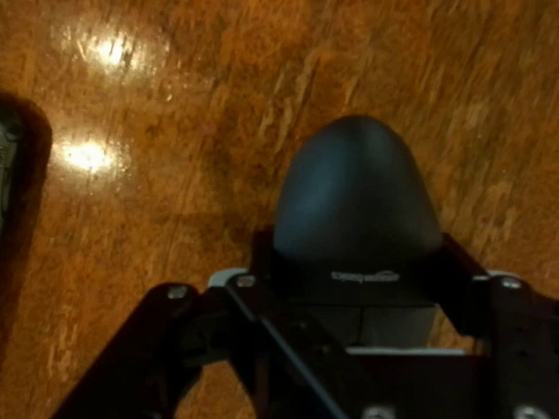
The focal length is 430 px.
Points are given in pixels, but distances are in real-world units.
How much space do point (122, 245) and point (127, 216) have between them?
0.012m

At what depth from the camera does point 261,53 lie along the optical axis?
0.156 metres

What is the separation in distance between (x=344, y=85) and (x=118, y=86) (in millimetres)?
83

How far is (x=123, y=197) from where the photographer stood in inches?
6.39

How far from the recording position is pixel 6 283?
0.543ft

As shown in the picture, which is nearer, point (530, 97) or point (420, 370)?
point (420, 370)

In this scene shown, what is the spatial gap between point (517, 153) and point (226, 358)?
0.134 meters

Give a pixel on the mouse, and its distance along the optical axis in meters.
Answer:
[356,192], 0.143 meters

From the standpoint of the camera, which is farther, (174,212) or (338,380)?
(174,212)

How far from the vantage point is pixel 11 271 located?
0.541 ft

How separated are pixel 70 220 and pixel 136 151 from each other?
3.8 centimetres

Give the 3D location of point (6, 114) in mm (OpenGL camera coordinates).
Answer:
(-94, 33, -145)

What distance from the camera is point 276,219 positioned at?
0.155 m

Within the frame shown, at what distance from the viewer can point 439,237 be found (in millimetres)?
151

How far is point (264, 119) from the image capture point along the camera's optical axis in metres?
0.160

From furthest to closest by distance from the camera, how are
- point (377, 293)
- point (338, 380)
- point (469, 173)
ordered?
point (469, 173) > point (377, 293) > point (338, 380)

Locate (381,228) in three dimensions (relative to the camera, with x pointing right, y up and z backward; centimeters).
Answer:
(3.4, -0.6, -14.4)

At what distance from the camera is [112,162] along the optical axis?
160 millimetres
